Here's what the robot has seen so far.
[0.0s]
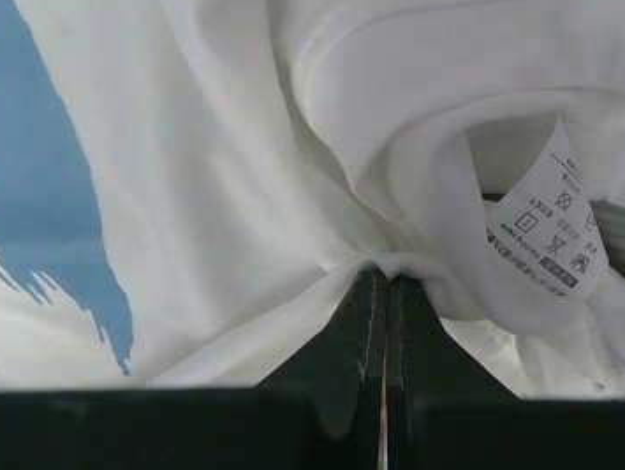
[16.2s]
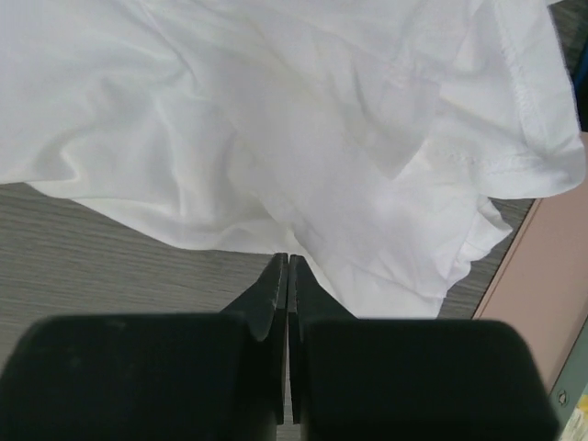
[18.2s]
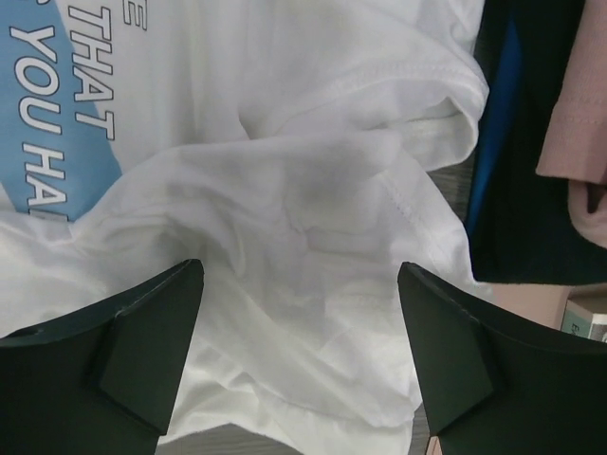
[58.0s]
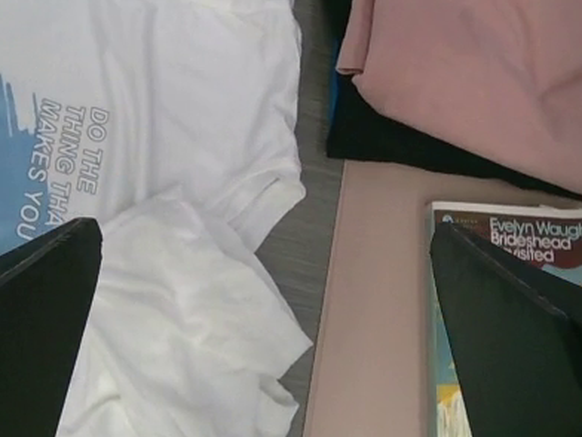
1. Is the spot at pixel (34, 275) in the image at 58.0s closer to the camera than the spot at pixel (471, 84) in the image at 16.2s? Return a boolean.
True
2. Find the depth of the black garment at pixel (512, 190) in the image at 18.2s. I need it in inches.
6.3
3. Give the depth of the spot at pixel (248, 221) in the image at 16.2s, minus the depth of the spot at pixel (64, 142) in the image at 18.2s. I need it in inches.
1.3
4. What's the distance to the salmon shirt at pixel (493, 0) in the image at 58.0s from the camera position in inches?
17.5
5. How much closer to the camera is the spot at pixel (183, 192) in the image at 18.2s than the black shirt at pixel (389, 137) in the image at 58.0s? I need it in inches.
11.6
